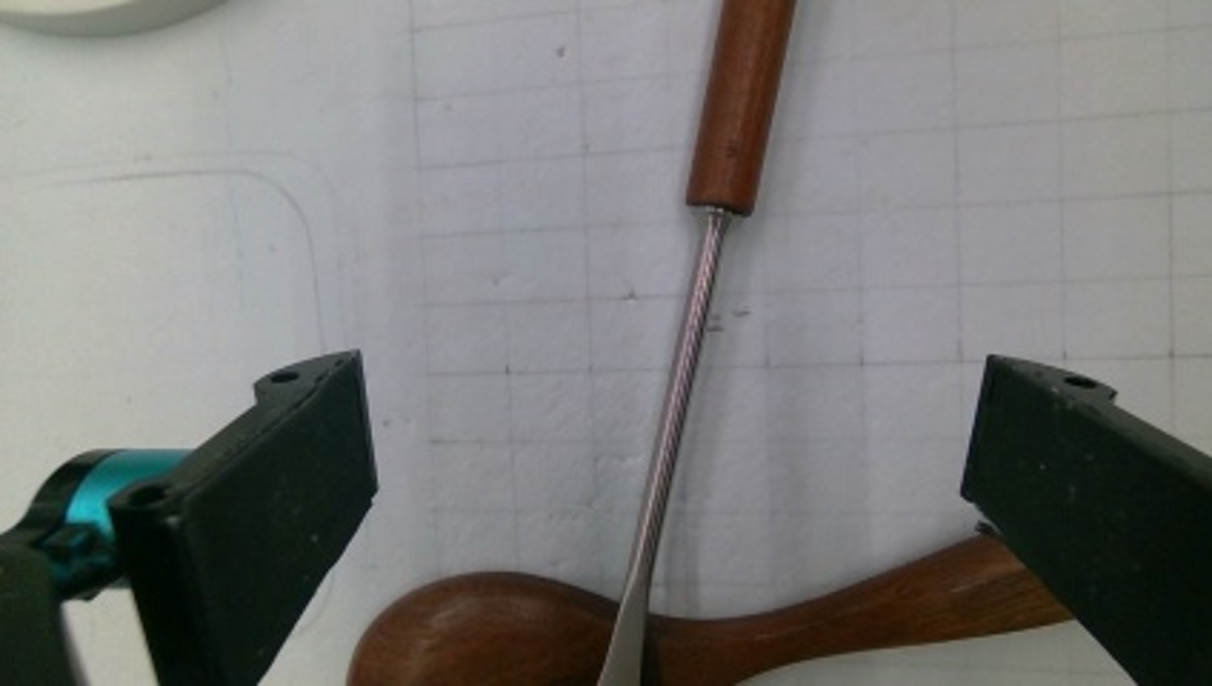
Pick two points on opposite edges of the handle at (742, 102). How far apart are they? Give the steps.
Actual size ~ 1.6 cm
Edges: (706, 96), (774, 109)
Apparent size = sqrt((774 - 706)**2 + (109 - 96)**2) = 69 px
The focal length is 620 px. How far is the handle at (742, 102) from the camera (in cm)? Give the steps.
Depth = focal length * actual size / apparent size = 620 * 1.6 / 69 = 14.4 cm
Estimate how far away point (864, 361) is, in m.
0.16
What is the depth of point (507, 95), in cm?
17.0
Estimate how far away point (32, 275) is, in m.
0.20
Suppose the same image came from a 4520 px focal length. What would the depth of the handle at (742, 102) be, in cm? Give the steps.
Depth = focal length * actual size / apparent size = 4520 * 1.6 / 69 = 104.8 cm
